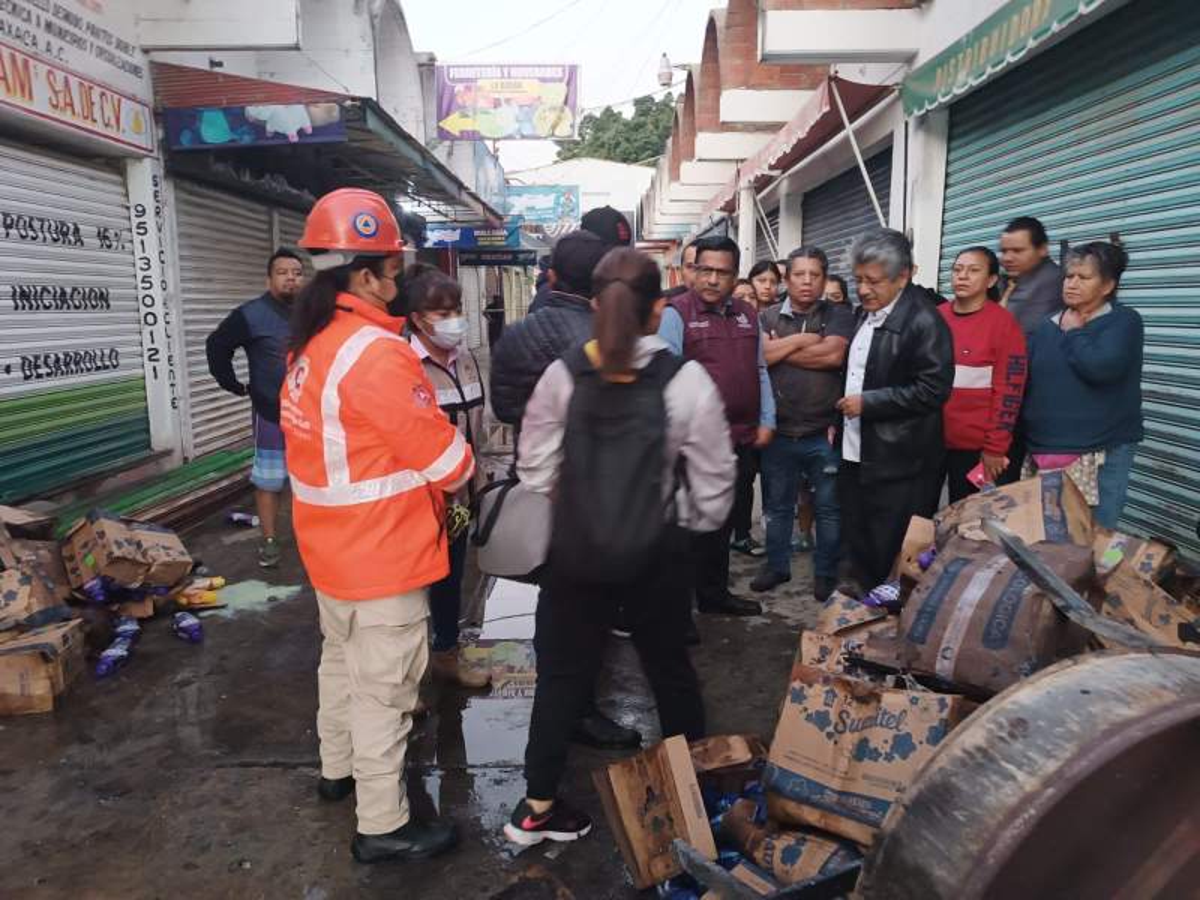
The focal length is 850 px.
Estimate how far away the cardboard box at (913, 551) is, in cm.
366.0
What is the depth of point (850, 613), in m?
3.285
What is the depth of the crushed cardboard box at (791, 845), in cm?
225.4
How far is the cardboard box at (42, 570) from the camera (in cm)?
418.0
